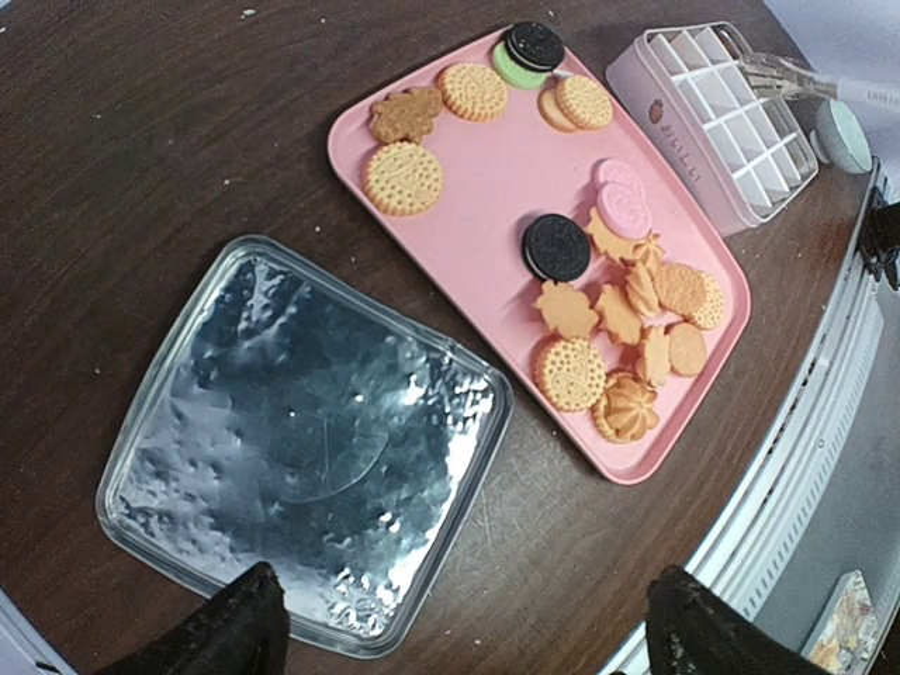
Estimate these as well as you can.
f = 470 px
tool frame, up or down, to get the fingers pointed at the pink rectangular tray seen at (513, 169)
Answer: up
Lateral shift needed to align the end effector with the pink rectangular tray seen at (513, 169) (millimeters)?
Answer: right 31 millimeters
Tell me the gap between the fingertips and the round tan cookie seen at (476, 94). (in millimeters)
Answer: 297 millimeters
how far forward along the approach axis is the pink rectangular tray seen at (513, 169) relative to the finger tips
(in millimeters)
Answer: 262 millimeters
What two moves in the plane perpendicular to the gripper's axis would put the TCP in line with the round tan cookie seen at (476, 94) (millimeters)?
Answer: right 5 millimeters, up 125 millimeters
